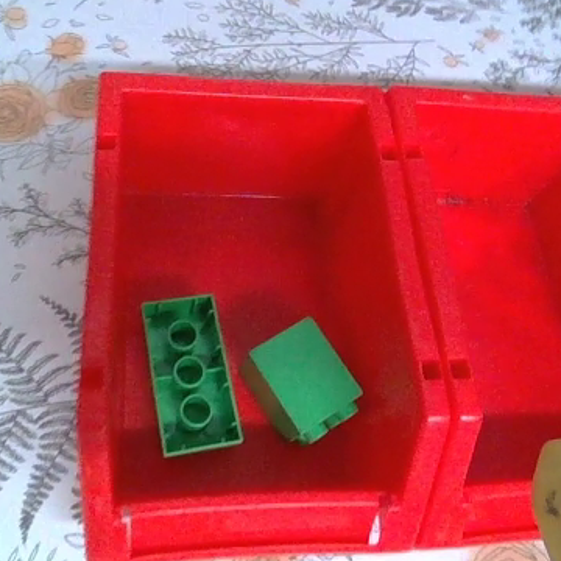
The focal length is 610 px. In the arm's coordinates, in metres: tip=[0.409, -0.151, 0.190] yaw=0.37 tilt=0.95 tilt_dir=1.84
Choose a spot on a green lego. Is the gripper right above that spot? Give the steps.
Green lego: pixel (190, 379)
Where the gripper would land: (176, 534)
Gap right in the picture ≈ 0.006 m
Gap up in the picture ≈ 0.061 m
Picture right, in the arm's axes = (cos(yaw), sin(yaw)) = (cos(0.37), sin(0.37)) = (0.932, 0.362)
Picture up, in the arm's axes = (-sin(yaw), cos(yaw)) = (-0.362, 0.932)
Move = gap right × picture right + gap up × picture up = 0.006 × (0.932, 0.362) + 0.061 × (-0.362, 0.932) = (-0.016, 0.059) m
Target = tip + move = (0.409, -0.151) + (-0.016, 0.059) = (0.393, -0.092) m
Length of the move = √((-0.016)² + 0.059²) = 0.061 m
Lined up (within 0.02 m)? 0.061 ≥ 0.02, so no
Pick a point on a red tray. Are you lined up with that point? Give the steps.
Red tray: pixel (496, 261)
Where the gripper would land: (176, 534)
Gap right in the picture ≈ 0.166 m
Gap up in the picture ≈ 0.132 m
Picture right, in the arm's axes = (cos(yaw), sin(yaw)) = (cos(0.37), sin(0.37)) = (0.932, 0.362)
Picture up, in the arm's axes = (-sin(yaw), cos(yaw)) = (-0.362, 0.932)
Move = gap right × picture right + gap up × picture up = 0.166 × (0.932, 0.362) + 0.132 × (-0.362, 0.932) = (0.107, 0.183) m
Target = tip + move = (0.409, -0.151) + (0.107, 0.183) = (0.516, 0.032) m
Length of the move = √(0.107² + 0.183²) = 0.212 m
Lined up (within 0.02 m)? 0.212 ≥ 0.02, so no
